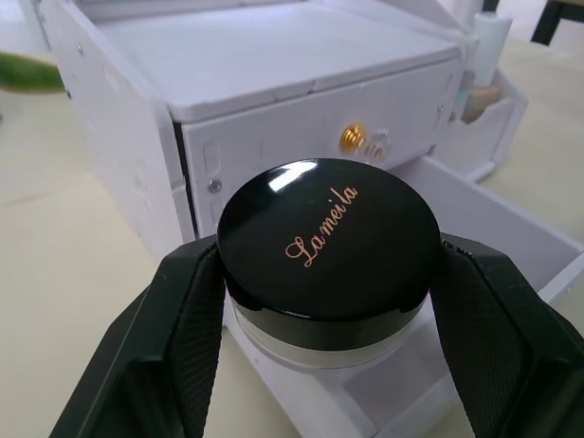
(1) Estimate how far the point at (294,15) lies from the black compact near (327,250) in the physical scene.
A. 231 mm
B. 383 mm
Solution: A.
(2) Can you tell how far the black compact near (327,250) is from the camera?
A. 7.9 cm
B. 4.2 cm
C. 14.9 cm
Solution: A.
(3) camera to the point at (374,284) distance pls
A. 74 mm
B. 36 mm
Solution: A.
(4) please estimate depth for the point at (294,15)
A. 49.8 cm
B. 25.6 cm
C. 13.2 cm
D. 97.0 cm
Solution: B.
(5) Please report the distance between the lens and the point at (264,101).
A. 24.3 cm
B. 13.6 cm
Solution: B.
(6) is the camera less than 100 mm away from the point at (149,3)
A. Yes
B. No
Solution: B.
